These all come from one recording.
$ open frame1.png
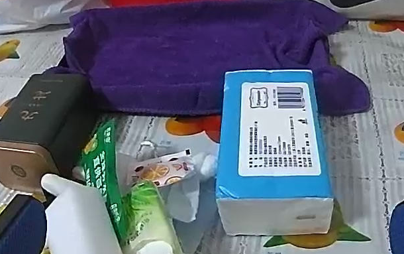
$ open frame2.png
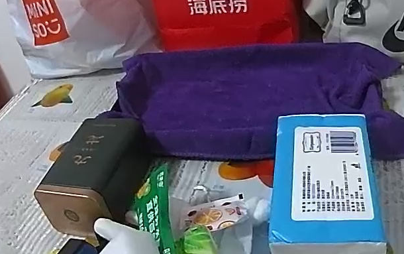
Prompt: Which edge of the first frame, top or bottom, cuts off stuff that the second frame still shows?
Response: Top

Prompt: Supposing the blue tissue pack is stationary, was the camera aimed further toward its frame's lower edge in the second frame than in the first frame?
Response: No

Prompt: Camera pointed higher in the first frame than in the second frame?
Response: No

